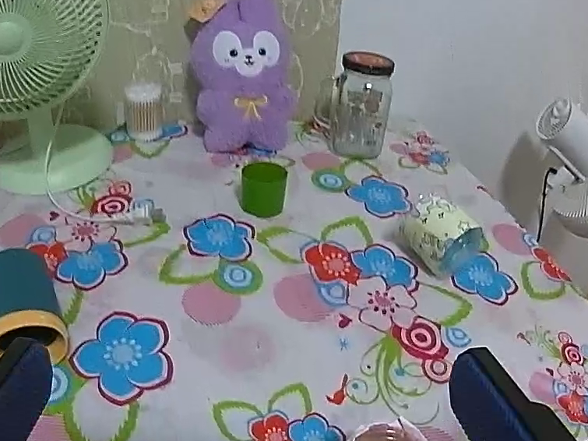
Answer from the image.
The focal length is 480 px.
- Which way do you tap the purple plush rabbit, right or left in this view, to close the gap between it and the dark lid? Return JSON.
- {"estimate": "right"}
- Looking from the camera, where would a wedge on the pale green desk fan stop it from drifting sideways into the dark lid, left or right? Return JSON.
- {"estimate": "right"}
- If the pale green desk fan is handed over to where the purple plush rabbit sits, which way does it travel in the image, right or left? Return JSON.
- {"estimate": "right"}
